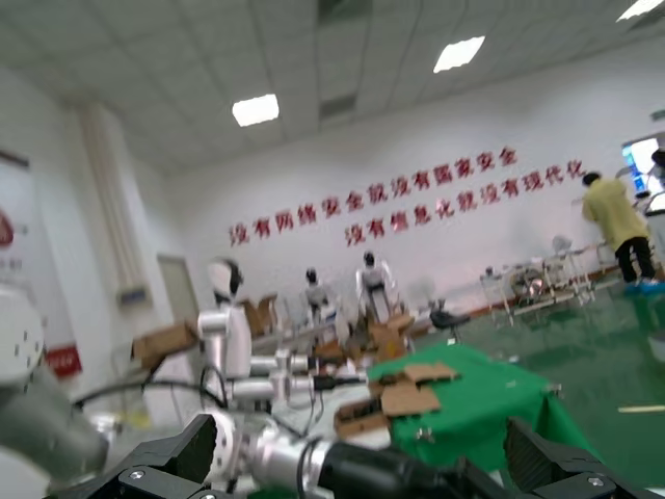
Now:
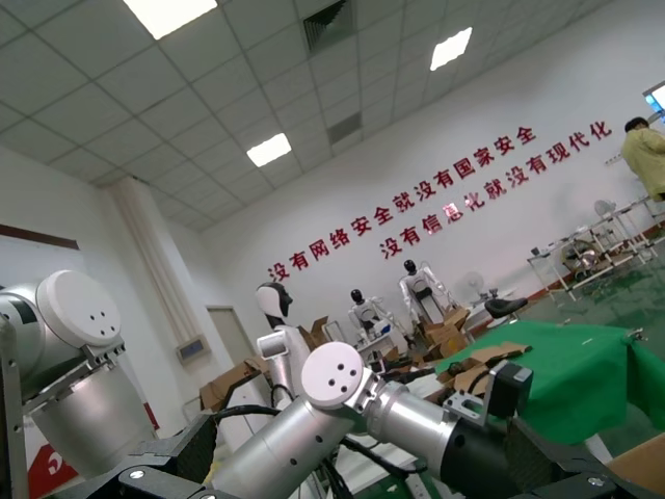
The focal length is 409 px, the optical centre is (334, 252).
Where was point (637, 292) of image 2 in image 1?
[569, 329]
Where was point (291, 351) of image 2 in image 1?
[231, 334]
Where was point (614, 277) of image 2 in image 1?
[553, 310]
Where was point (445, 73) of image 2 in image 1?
[447, 76]
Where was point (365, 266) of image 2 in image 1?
[326, 248]
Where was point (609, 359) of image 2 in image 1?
[525, 407]
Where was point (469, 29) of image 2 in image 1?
[482, 38]
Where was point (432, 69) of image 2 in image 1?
[435, 71]
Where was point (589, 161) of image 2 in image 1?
[558, 197]
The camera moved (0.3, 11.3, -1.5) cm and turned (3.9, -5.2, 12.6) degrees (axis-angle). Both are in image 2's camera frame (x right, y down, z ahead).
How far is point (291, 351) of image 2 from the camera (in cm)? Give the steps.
Same point in image 1: (231, 334)
Lens distortion: small
With the camera's turn undone = (231, 334) rotated by (-3.9, 5.2, -12.6) degrees = (291, 378)
Parallax in y = 378 - 351 = 27 px
Pixels from centre = 378 - 252 = 126 px
Depth = (focal length × move down - pixels from centre × move ahead) / parallax = (409 × 11.3 - 126 × (-1.5)) / 27 = (4621.7 - (-189)) / 27 = 4810.7 / 27 = 178.2 cm
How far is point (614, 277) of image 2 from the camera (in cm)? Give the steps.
Same point in image 1: (553, 310)
Lens distortion: small
With the camera's turn undone = (553, 310) rotated by (-3.9, 5.2, -12.6) degrees = (616, 286)
Parallax in y = 286 - 277 = 9 px, too small to triangulate
Estimated depth ≈ 495.9 cm
